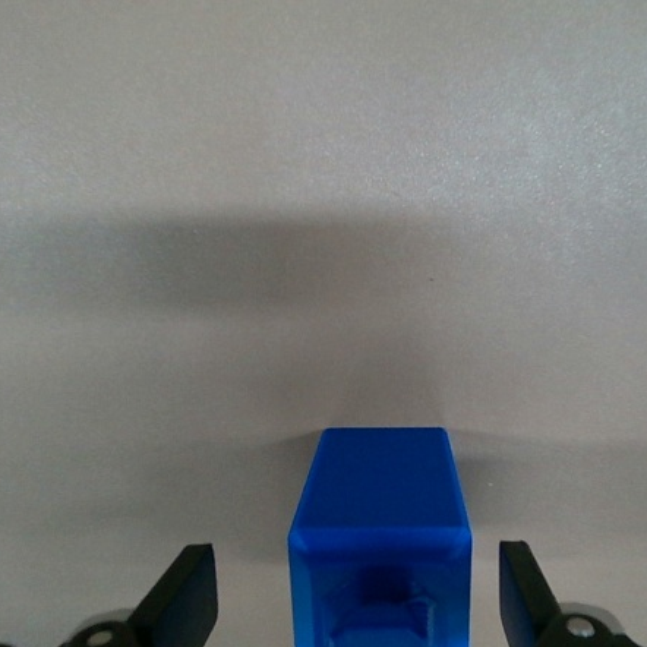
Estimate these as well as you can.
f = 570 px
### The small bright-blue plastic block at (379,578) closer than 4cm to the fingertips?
yes

